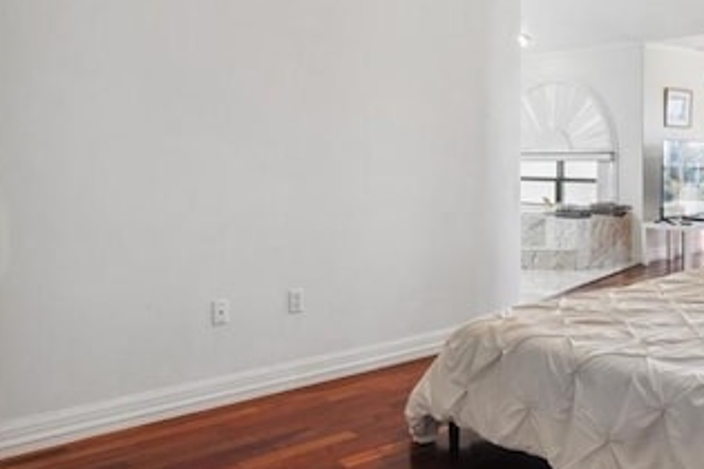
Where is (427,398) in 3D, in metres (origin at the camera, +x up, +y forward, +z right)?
(-0.62, 2.69, 0.30)

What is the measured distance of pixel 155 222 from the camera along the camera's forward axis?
316 centimetres

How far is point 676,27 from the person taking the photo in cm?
707

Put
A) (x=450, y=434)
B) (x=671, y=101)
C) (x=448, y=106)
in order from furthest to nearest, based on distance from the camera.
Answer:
(x=671, y=101), (x=448, y=106), (x=450, y=434)

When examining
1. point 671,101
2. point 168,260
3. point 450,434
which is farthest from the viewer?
point 671,101

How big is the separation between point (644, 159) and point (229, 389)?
5954 mm

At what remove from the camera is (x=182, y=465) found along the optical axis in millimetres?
2765

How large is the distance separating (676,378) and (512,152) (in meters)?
2.83

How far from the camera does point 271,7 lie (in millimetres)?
3368

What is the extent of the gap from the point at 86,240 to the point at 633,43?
263 inches

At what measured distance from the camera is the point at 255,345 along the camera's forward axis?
11.4 feet

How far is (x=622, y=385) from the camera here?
202 cm

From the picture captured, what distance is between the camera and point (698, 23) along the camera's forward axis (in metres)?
6.88

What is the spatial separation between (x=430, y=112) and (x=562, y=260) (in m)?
3.88

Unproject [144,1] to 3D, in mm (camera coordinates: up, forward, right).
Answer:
(990, 3059, -855)

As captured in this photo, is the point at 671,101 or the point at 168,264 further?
the point at 671,101

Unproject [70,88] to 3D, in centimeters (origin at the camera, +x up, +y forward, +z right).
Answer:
(59, 295, -109)

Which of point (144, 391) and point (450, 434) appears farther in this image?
point (144, 391)

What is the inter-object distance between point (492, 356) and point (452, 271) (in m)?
1.72

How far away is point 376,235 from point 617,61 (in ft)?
17.7

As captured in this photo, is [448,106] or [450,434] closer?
[450,434]

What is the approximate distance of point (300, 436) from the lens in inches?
117

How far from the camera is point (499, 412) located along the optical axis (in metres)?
2.42
